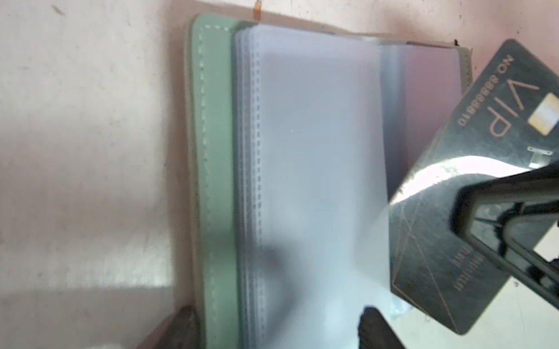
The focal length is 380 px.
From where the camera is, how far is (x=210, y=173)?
0.309ft

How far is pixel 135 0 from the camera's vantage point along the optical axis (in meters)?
0.08

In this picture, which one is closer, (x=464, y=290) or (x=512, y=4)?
(x=464, y=290)

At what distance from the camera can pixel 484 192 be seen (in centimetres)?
12.8

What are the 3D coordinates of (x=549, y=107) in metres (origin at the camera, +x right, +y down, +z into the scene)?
(0.088, -0.021, 0.122)

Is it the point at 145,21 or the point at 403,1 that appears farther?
the point at 403,1

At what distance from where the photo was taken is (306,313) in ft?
0.38

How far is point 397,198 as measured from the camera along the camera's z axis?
133 mm

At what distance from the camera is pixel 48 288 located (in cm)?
8.2

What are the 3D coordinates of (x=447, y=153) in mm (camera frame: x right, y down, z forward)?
(56, -7, 127)

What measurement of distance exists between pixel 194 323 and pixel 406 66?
110 mm

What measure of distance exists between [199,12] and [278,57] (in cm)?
2.4

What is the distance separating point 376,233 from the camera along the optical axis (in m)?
0.13

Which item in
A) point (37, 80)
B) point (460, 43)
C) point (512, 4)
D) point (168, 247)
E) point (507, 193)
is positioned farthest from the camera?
point (512, 4)

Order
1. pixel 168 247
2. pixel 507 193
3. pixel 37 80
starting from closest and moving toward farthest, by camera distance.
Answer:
pixel 37 80, pixel 168 247, pixel 507 193

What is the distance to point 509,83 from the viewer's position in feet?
0.40

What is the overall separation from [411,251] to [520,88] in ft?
0.20

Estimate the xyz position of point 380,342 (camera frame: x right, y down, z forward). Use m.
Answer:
(0.021, 0.032, 0.086)

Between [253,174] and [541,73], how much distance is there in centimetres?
9.8

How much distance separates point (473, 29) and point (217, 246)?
18.3 centimetres

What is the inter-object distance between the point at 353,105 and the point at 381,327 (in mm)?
61

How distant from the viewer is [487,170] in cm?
12.9
